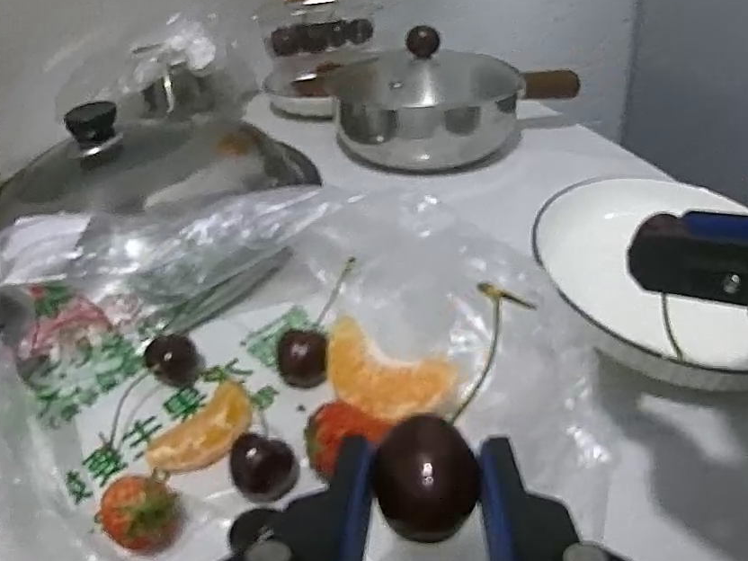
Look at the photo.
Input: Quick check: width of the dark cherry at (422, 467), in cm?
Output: 2.2 centimetres
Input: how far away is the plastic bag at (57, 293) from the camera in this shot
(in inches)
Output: About 9.5 inches.
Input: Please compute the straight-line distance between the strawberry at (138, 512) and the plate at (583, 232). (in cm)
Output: Straight line: 29.2 centimetres.
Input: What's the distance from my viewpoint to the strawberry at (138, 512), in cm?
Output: Maybe 18.0 centimetres.
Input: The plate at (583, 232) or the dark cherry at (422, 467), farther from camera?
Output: The plate is farther.
